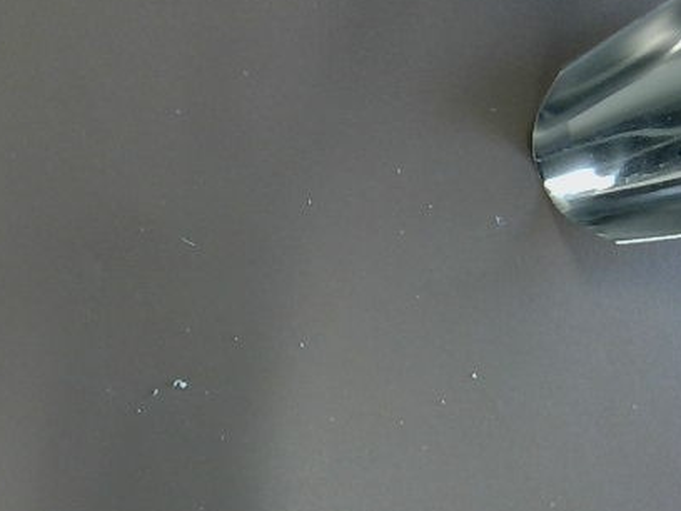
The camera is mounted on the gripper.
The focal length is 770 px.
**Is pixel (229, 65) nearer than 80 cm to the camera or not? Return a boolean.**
True

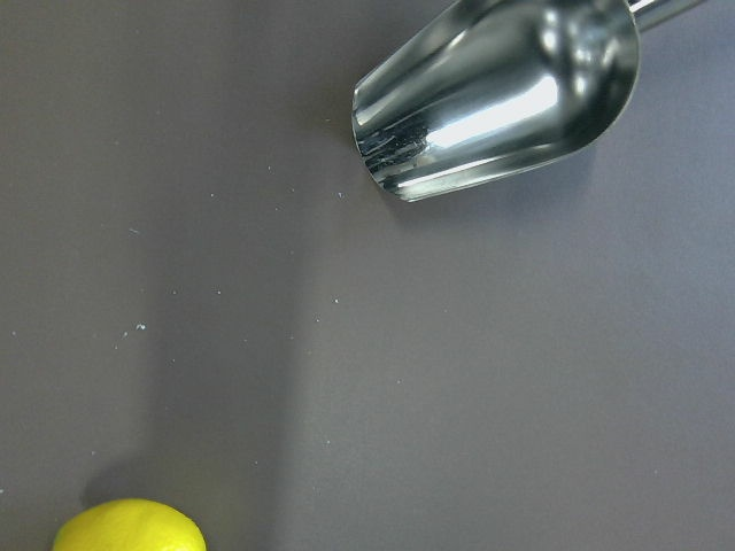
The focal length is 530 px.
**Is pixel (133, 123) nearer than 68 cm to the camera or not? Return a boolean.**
True

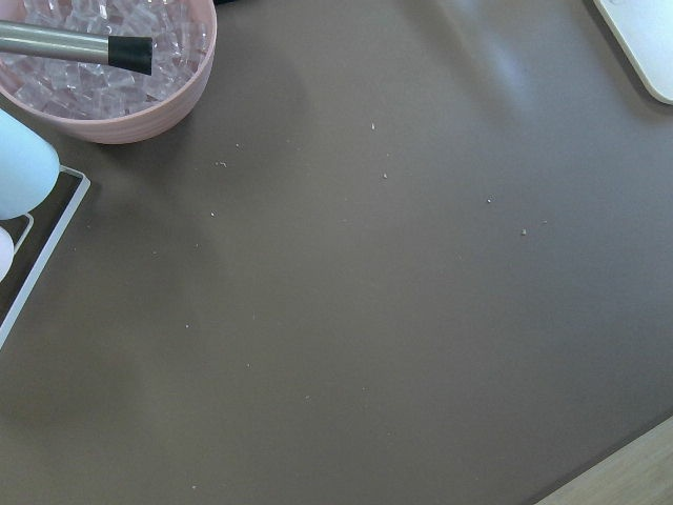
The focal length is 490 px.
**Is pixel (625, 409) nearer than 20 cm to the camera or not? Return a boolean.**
False

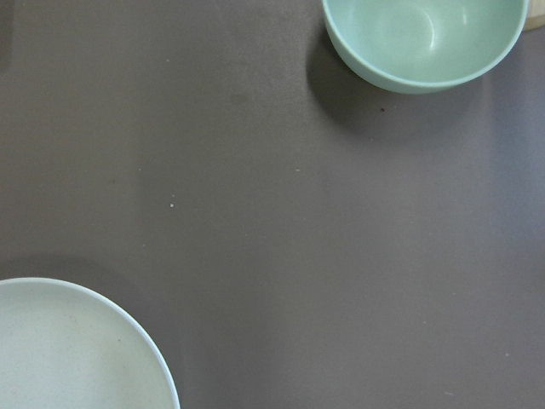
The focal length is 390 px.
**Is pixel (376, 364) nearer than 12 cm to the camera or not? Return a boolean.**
False

